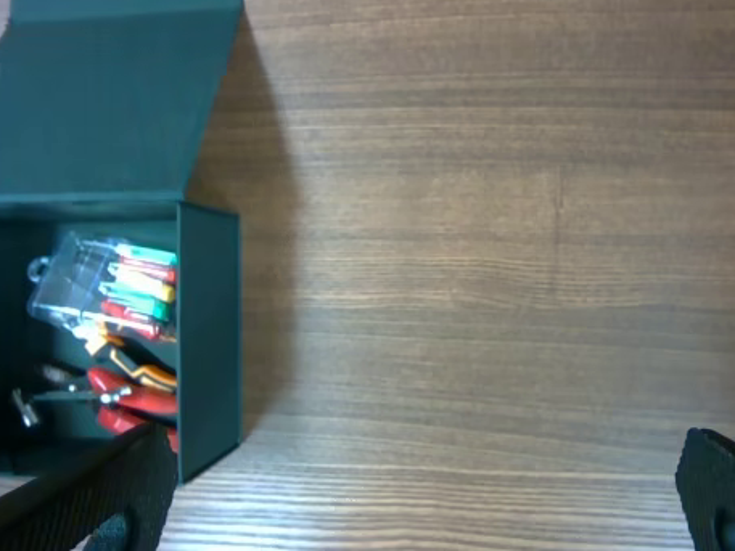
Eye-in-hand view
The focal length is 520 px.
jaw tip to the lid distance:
38.4 centimetres
